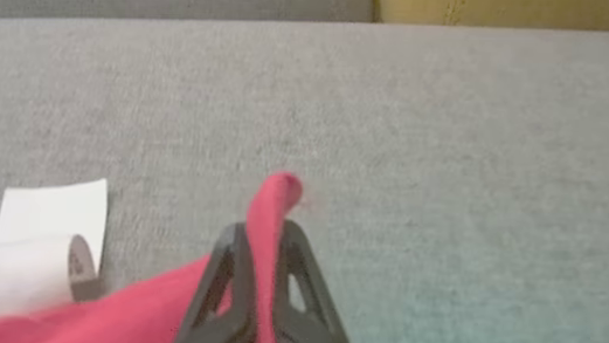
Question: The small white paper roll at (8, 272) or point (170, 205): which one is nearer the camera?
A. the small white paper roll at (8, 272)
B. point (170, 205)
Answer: A.

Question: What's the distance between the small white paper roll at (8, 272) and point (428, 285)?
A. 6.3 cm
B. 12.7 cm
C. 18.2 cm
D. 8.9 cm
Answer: D.

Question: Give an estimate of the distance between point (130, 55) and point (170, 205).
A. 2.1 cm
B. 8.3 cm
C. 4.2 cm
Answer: B.

